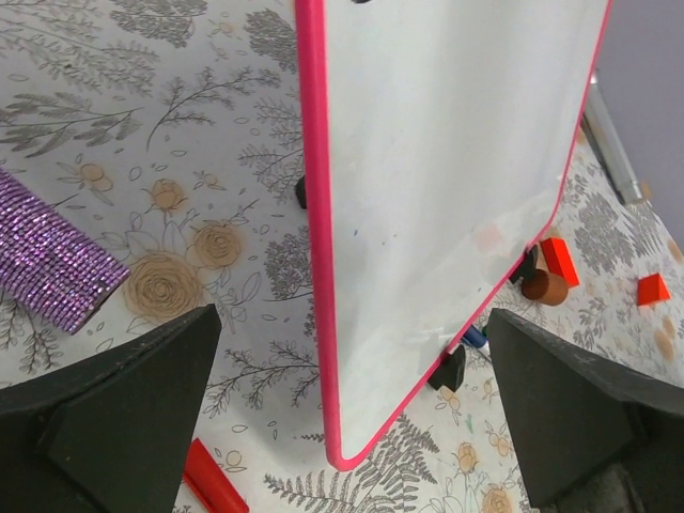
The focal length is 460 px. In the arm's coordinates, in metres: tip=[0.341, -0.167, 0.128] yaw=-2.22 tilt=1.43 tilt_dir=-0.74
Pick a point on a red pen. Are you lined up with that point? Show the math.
Red pen: at (212, 486)
Where the gripper would land if it went straight down: (227, 394)
Offset right in the image: about -0.005 m
Offset up in the image: about -0.044 m
Image right, in the arm's axes = (cos(yaw), sin(yaw)) = (cos(-2.22), sin(-2.22)) = (-0.605, -0.797)
Image up, in the arm's axes = (-sin(yaw), cos(yaw)) = (0.797, -0.605)
Move = offset right * image right + offset up * image up = -0.005 * (-0.605, -0.797) + (-0.044) * (0.797, -0.605) = (-0.032, 0.031) m
Target = tip + move = (0.341, -0.167) + (-0.032, 0.031) = (0.309, -0.136) m
Distance to move = sqrt((-0.032)^2 + 0.031^2) = 0.045 m
Lined up (within 0.02 m)? 0.045 >= 0.02, so no
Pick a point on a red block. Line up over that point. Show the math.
Red block: at (554, 248)
Where the gripper would land if it went straight down: (227, 394)
Offset right in the image: about 0.304 m
Offset up in the image: about 0.184 m
Image right, in the arm's axes = (cos(yaw), sin(yaw)) = (cos(-2.22), sin(-2.22)) = (-0.605, -0.797)
Image up, in the arm's axes = (-sin(yaw), cos(yaw)) = (0.797, -0.605)
Move = offset right * image right + offset up * image up = 0.304 * (-0.605, -0.797) + 0.184 * (0.797, -0.605) = (-0.037, -0.354) m
Target = tip + move = (0.341, -0.167) + (-0.037, -0.354) = (0.304, -0.521) m
Distance to move = sqrt((-0.037)^2 + (-0.354)^2) = 0.356 m
Lined up already (within 0.02 m)? 0.356 >= 0.02, so no
